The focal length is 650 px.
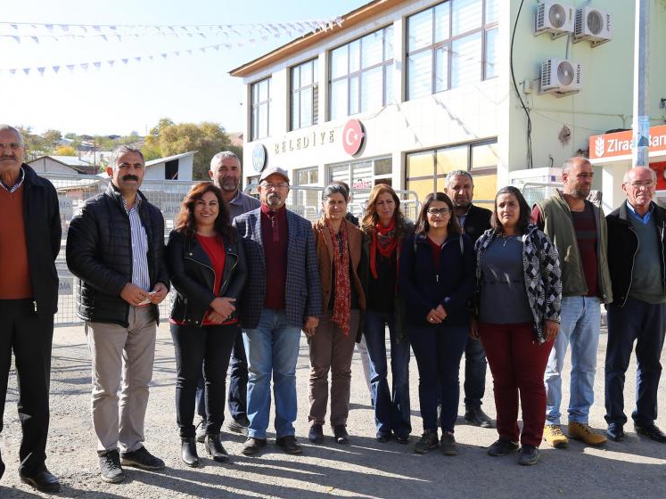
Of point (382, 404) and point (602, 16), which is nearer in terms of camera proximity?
point (382, 404)

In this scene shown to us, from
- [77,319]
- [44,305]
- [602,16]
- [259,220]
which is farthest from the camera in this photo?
[602,16]

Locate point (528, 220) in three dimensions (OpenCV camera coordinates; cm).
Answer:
(136, -20, 457)

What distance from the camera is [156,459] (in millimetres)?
4160

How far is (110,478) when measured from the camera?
3899 millimetres

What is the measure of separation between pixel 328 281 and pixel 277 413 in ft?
3.29

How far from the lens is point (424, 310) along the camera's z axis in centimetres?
457

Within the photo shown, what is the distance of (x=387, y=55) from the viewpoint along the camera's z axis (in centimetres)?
1842

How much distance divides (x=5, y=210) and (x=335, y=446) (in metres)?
2.67

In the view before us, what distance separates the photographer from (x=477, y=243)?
4.72 meters

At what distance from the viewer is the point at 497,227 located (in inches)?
182

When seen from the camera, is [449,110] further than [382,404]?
Yes

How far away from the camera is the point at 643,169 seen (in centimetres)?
504

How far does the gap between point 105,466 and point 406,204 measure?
8.07 metres

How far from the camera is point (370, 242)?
4.93 m

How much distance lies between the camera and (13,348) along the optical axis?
3.82 meters

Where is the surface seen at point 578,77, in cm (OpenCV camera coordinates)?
(544, -383, 1455)

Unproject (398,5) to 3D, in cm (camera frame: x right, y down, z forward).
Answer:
(175, -657, 1763)

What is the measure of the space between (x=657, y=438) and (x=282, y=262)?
3.06 metres

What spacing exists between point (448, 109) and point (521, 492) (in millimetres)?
13451

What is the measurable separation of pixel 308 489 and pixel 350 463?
20.9 inches

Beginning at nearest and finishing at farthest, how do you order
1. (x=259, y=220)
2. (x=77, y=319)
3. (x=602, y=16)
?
(x=259, y=220)
(x=77, y=319)
(x=602, y=16)

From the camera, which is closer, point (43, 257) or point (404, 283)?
point (43, 257)
